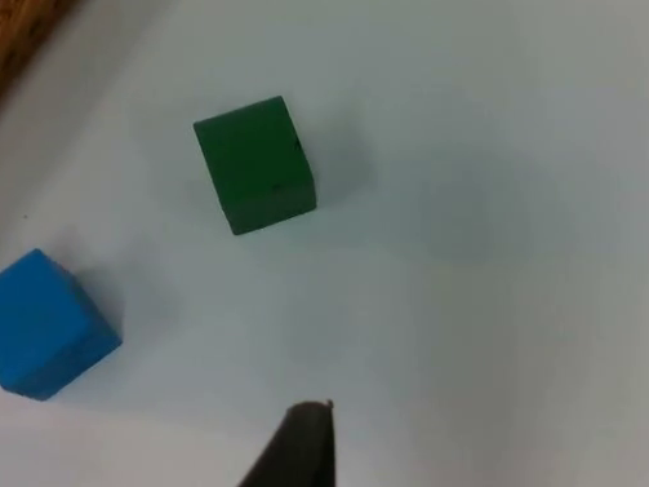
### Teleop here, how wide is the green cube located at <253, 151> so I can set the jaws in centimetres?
4.7 cm

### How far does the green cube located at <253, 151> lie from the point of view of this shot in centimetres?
39.8 cm

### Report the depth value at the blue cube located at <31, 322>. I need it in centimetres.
37.0 cm

